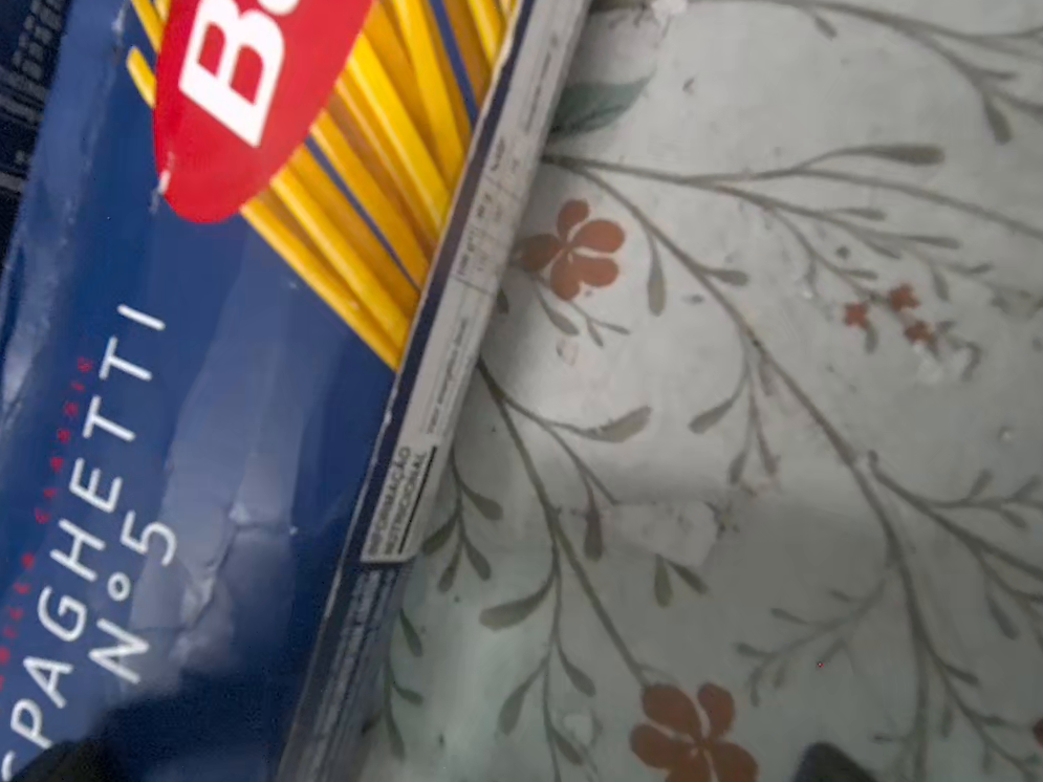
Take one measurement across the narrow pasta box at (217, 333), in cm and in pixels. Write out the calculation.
Real size ≈ 6.8 cm
Opposite edges: (5, 275), (461, 400)
Size in pixels = √((461 - 5)² + (400 - 275)²) = 473 px
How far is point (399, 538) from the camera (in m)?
0.098
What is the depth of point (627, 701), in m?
0.111
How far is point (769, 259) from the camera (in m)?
0.107
